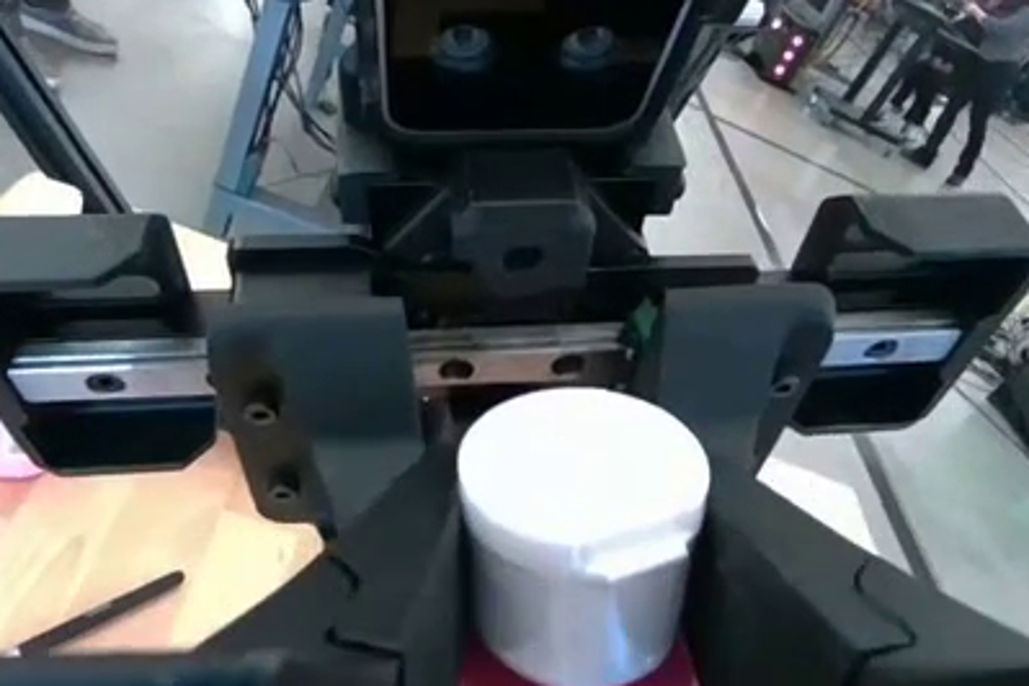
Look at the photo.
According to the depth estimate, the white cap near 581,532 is 8 cm from the camera.
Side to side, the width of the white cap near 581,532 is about 3 cm.
